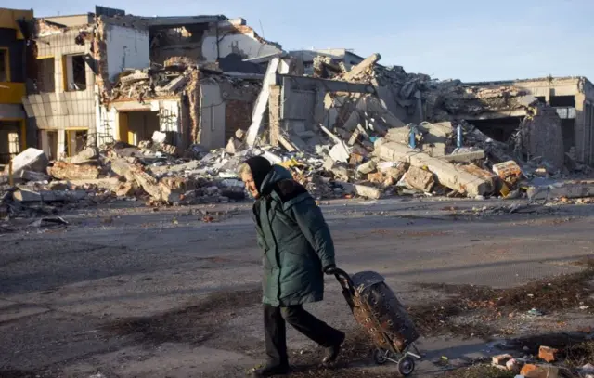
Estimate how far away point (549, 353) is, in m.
4.363
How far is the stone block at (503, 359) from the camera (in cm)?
434.0
